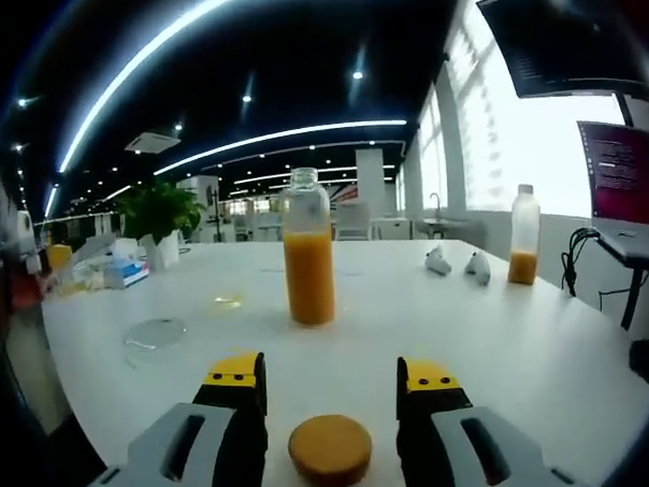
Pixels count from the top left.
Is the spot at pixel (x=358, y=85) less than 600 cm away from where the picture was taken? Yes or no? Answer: yes
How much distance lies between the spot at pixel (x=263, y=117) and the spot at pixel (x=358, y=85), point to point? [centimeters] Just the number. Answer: 180.9
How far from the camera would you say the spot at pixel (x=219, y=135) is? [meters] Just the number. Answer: 3.941
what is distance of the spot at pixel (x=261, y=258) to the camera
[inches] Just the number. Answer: 30.5
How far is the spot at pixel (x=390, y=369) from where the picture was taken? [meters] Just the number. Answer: 0.198
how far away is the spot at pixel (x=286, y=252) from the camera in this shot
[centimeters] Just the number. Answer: 30.3
